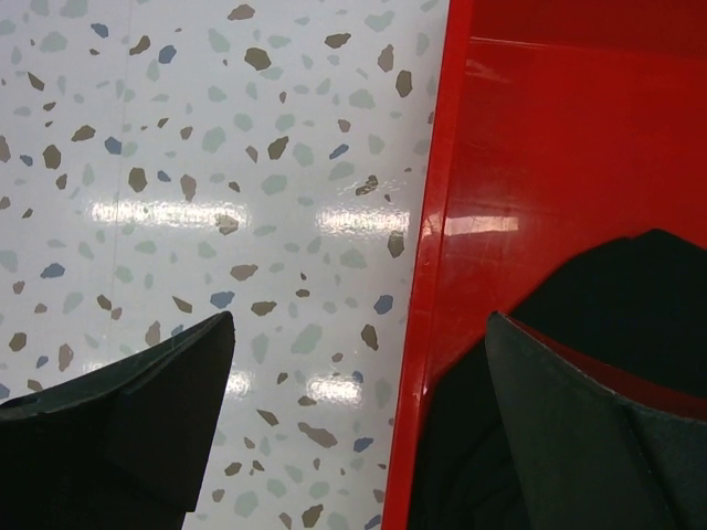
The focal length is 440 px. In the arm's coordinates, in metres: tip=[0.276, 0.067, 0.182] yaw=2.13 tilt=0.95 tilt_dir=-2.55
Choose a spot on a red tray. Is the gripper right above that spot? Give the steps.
Red tray: at (570, 137)
Spot straight below the gripper: (373, 313)
Offset right in the image ≈ 0.143 m
Offset up in the image ≈ 0.127 m
Image right, in the arm's axes = (cos(yaw), sin(yaw)) = (cos(2.13), sin(2.13)) = (-0.531, 0.848)
Image up, in the arm's axes = (-sin(yaw), cos(yaw)) = (-0.848, -0.531)
Move = offset right * image right + offset up * image up = 0.143 * (-0.531, 0.848) + 0.127 * (-0.848, -0.531) = (-0.184, 0.054) m
Target = tip + move = (0.276, 0.067) + (-0.184, 0.054) = (0.092, 0.121) m
Distance to move = sqrt((-0.184)^2 + 0.054^2) = 0.192 m
Lined up (within 0.02 m)? 0.192 >= 0.02, so no
